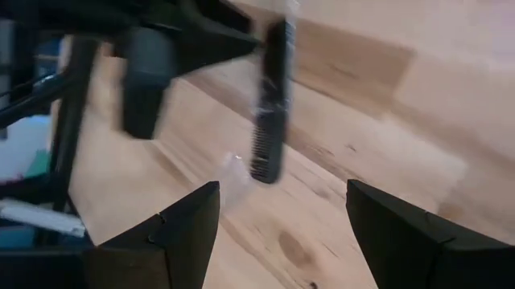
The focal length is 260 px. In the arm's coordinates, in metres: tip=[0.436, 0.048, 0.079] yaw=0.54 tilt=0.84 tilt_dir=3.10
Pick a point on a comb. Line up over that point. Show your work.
Comb: at (267, 120)
Spot straight below the gripper: (361, 179)
Gap right in the image ≈ -0.072 m
Gap up in the image ≈ 0.044 m
Image right, in the arm's axes = (cos(yaw), sin(yaw)) = (cos(0.54), sin(0.54)) = (0.858, 0.514)
Image up, in the arm's axes = (-sin(yaw), cos(yaw)) = (-0.514, 0.858)
Move = gap right · image right + gap up · image up = -0.072 · (0.858, 0.514) + 0.044 · (-0.514, 0.858) = (-0.084, 0.001) m
New position = tip + move = (0.436, 0.048) + (-0.084, 0.001) = (0.352, 0.049) m
Length of the move = √((-0.084)² + 0.001²) = 0.084 m
Already lined up (within 0.02 m)? 0.084 ≥ 0.02, so no
